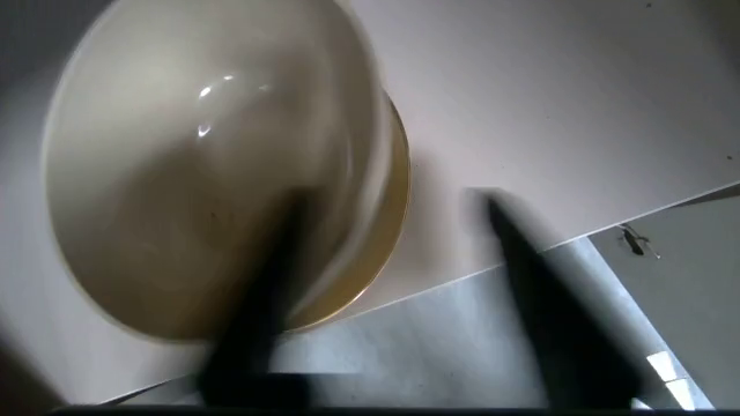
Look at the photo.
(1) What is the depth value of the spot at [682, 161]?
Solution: 6.7 inches, roughly.
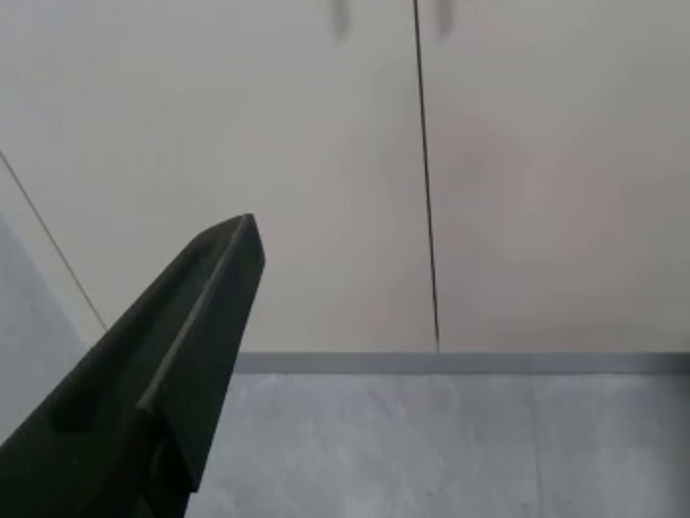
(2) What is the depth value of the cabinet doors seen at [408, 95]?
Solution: 21.8 inches, roughly.
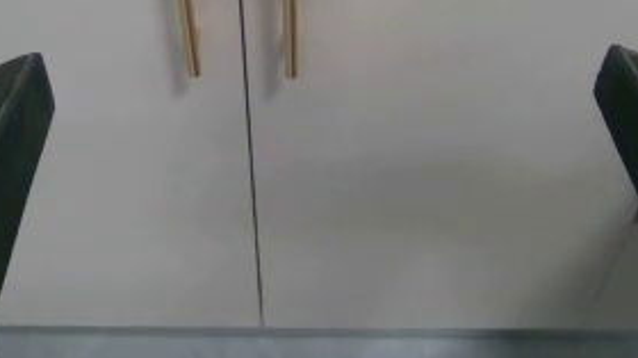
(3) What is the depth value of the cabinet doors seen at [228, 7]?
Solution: 23.3 inches, roughly.
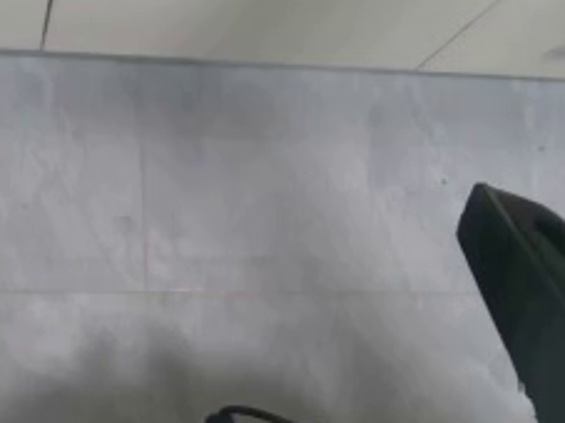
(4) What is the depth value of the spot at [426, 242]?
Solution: 39.5 inches, roughly.
